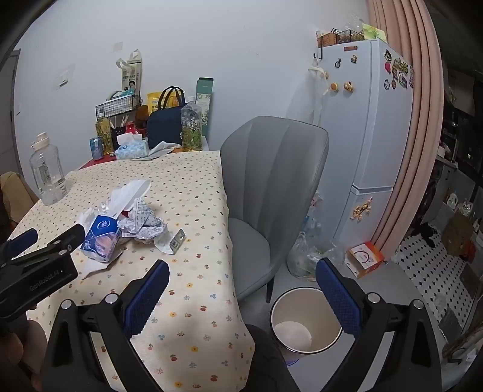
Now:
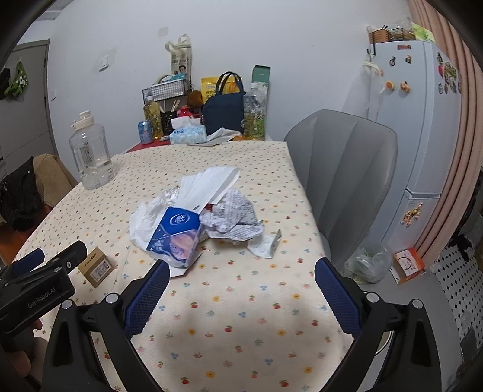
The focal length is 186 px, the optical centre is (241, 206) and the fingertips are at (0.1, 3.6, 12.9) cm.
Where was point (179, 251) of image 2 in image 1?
[101, 249]
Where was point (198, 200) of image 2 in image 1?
[117, 209]
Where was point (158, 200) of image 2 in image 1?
[90, 210]
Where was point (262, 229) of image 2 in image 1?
[163, 229]
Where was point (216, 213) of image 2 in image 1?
[130, 219]
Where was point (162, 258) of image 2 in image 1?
[91, 255]
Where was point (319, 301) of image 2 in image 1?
[210, 290]
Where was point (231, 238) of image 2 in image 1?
[139, 237]
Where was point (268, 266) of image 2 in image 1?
[170, 260]
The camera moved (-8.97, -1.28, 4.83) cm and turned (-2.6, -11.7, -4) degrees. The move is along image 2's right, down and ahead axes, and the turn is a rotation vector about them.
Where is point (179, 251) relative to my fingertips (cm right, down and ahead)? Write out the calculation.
Match in image 1: (101, 249)
Lens distortion: too large to triangulate
Depth: about 19.8 cm
Right of the camera: about -7.1 cm
Down from the camera: about 5.1 cm
Offset = (right, down, depth) - fingertips = (-7.1, 5.1, 19.8) - (0.1, 3.6, 12.9) = (-7.2, 1.5, 6.9) cm
Between the fingers? no
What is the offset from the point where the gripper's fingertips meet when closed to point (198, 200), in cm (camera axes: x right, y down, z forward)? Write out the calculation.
Match in image 1: (117, 209)
Lens distortion: too large to triangulate
Depth: about 25.2 cm
Right of the camera = (x - centre x) * depth / focal length = (198 - 241) * 25.2 / 186 = -5.8 cm
Down from the camera = (y - centre y) * depth / focal length = (200 - 206) * 25.2 / 186 = -0.8 cm
Offset = (right, down, depth) - fingertips = (-5.8, -0.8, 25.2) - (0.1, 3.6, 12.9) = (-5.9, -4.4, 12.3) cm
Between the fingers? no
